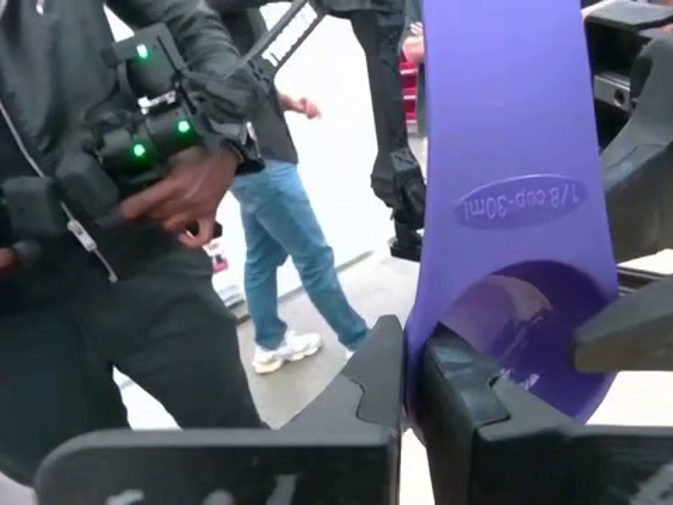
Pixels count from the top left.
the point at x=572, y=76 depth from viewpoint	0.092 m.
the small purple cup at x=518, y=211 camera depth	0.092 m.
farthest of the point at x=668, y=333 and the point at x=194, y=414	The point at x=194, y=414.
